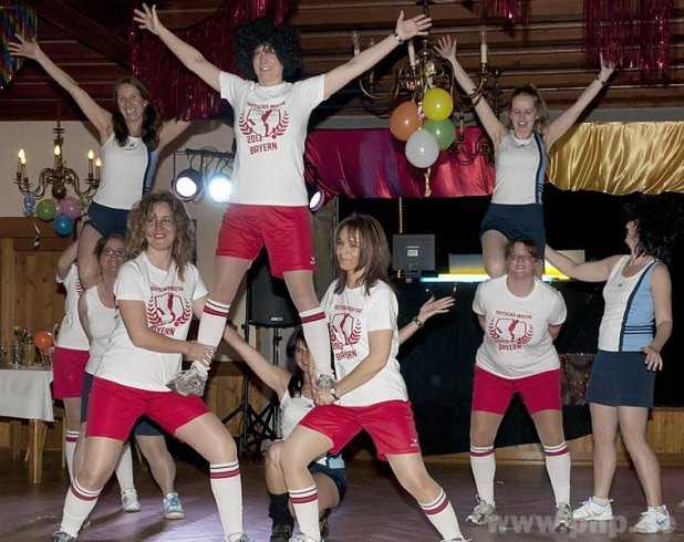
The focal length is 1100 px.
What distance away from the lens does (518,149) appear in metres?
6.03

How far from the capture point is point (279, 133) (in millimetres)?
4852

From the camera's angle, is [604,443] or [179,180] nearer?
[604,443]

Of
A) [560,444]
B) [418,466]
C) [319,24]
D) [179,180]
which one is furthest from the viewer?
[179,180]

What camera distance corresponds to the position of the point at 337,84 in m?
4.85

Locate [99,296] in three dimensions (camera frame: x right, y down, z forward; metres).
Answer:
(-1.32, 0.14, 5.98)

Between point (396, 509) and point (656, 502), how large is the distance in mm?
1622

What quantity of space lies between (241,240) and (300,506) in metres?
1.20

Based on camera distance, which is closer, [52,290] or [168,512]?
[168,512]

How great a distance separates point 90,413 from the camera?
4.64m

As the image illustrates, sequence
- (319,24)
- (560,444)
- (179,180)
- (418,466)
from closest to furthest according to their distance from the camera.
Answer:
(418,466) → (560,444) → (319,24) → (179,180)

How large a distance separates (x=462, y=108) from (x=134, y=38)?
2215 millimetres

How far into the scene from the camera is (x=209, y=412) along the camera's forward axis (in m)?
4.72

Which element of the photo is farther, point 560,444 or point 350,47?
point 350,47

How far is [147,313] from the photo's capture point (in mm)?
4688

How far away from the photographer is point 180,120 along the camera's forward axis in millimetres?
6773

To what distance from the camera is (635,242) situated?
18.9 ft

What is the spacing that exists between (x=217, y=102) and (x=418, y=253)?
2483mm

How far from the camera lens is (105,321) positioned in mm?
5914

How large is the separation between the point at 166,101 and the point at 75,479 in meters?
3.23

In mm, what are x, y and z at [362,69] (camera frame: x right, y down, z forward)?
(89, -873, 4770)

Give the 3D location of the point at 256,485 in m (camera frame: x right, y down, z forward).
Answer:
(-0.60, 1.51, 7.78)

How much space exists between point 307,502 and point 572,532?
1723 mm
